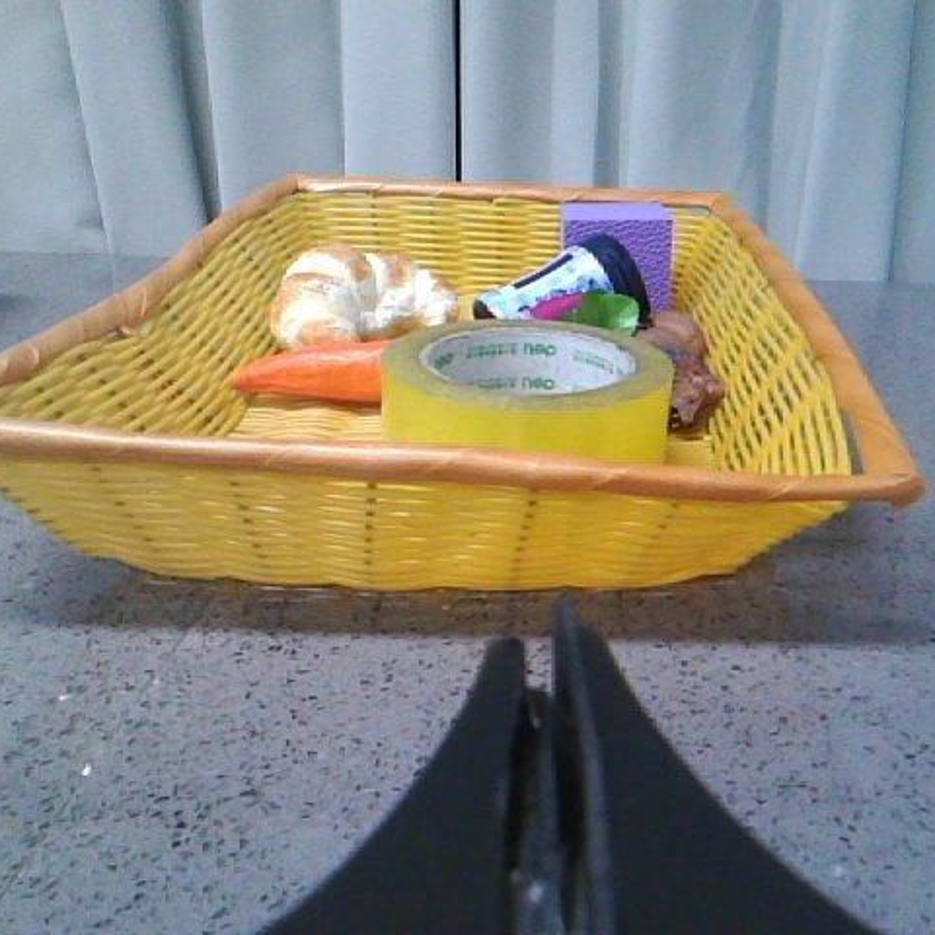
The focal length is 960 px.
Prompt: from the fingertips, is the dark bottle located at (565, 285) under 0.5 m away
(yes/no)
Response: yes

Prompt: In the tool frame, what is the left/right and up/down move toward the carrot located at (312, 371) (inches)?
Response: Go 4.1 in to the left and 2.0 in down.

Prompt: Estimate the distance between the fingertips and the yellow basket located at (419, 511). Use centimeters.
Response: 16.7 cm in a straight line.

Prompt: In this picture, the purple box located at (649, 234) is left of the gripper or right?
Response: Right, that's it.

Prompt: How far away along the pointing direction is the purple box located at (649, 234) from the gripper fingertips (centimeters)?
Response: About 43.0 cm, forward only.

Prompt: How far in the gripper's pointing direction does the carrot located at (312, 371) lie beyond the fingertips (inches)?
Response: That'd be 12.5 in.

